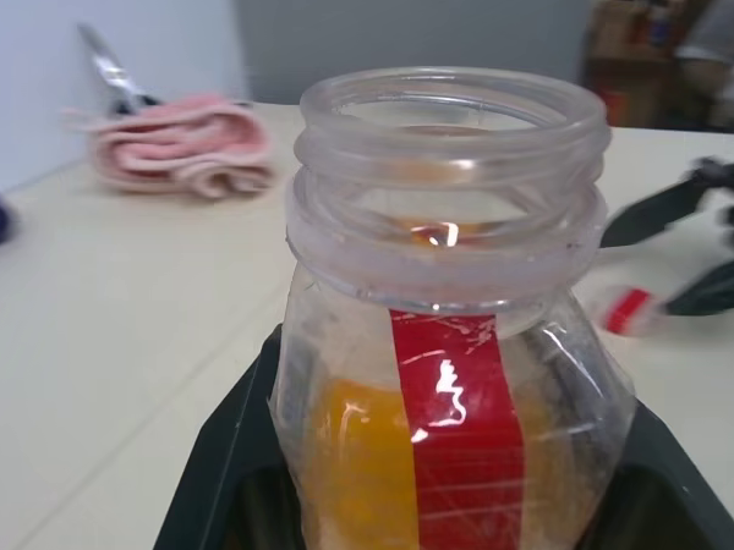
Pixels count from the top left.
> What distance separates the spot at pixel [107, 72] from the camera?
571mm
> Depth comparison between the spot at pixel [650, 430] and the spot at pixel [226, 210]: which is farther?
The spot at pixel [226, 210]
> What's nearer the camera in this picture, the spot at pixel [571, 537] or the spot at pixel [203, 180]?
The spot at pixel [571, 537]
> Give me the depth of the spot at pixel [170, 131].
467mm
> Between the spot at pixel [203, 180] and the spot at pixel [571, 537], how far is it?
441mm
